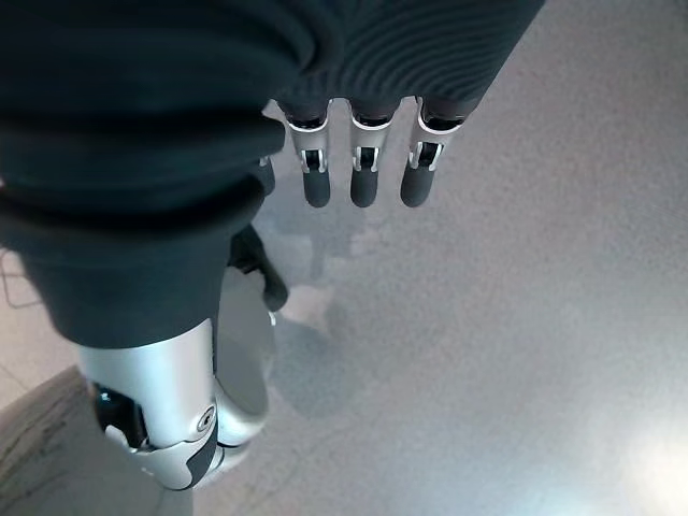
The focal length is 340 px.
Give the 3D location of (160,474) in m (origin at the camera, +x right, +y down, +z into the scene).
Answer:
(-0.065, 0.078, 0.133)

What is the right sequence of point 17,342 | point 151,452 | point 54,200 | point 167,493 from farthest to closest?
point 17,342 → point 167,493 → point 151,452 → point 54,200

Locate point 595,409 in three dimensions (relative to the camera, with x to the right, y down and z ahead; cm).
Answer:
(44.8, 22.7, 57.2)

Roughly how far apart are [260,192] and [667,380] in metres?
0.783

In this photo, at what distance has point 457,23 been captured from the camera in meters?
0.068

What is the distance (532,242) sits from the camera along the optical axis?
54.6cm

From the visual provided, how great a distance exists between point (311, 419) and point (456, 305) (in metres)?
0.310

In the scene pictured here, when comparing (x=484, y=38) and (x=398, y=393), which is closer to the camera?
(x=484, y=38)

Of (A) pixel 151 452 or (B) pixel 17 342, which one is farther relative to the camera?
(B) pixel 17 342

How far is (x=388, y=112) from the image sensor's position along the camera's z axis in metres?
0.151

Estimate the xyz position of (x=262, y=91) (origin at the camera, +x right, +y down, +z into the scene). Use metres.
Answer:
(-0.013, -0.035, 0.066)

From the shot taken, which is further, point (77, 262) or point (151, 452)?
point (151, 452)

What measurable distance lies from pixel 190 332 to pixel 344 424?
54.3cm

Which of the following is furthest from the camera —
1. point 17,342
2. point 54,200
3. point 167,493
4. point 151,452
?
point 17,342

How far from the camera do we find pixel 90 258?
0.209 ft

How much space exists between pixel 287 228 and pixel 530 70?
44.3cm

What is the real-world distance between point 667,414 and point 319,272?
25.06 inches

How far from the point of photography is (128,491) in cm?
14.7

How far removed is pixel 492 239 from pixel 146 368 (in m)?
0.556

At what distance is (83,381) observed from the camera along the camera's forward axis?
0.171 meters

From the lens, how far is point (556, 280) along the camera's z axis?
55.2 cm

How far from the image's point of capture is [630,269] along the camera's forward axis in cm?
54.8

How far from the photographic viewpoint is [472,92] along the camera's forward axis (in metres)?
0.095
